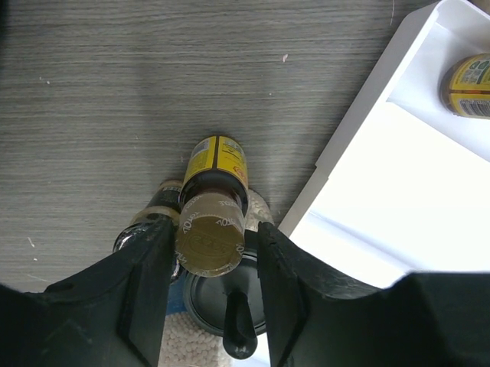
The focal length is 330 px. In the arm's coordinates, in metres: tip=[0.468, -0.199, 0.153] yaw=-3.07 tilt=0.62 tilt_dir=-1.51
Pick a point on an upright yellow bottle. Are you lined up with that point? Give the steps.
Upright yellow bottle: pixel (217, 157)
Where the gripper would land, going straight down: (214, 225)
Gap right in the image: about 0.001 m
Gap up in the image: about 0.022 m
Image right, in the arm's axes = (cos(yaw), sin(yaw)) = (cos(-3.07), sin(-3.07)) = (-0.997, -0.072)
Image up, in the arm's axes = (-sin(yaw), cos(yaw)) = (0.072, -0.997)
Move = gap right * image right + gap up * image up = 0.001 * (-0.997, -0.072) + 0.022 * (0.072, -0.997) = (0.001, -0.022) m
Target = tip + move = (0.468, -0.199) + (0.001, -0.022) = (0.469, -0.221) m
Length of the move = sqrt(0.001^2 + (-0.022)^2) = 0.022 m
Lined up (within 0.02 m)? 0.022 >= 0.02, so no
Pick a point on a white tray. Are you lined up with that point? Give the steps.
White tray: pixel (354, 138)
Where the gripper would land, going straight down: (214, 225)
Gap right in the image: about 0.095 m
Gap up in the image: about 0.030 m
Image right, in the arm's axes = (cos(yaw), sin(yaw)) = (cos(-3.07), sin(-3.07)) = (-0.997, -0.072)
Image up, in the arm's axes = (-sin(yaw), cos(yaw)) = (0.072, -0.997)
Move = gap right * image right + gap up * image up = 0.095 * (-0.997, -0.072) + 0.030 * (0.072, -0.997) = (-0.093, -0.037) m
Target = tip + move = (0.468, -0.199) + (-0.093, -0.037) = (0.375, -0.236) m
Length of the move = sqrt((-0.093)^2 + (-0.037)^2) = 0.100 m
Lined up (within 0.02 m)? 0.100 >= 0.02, so no
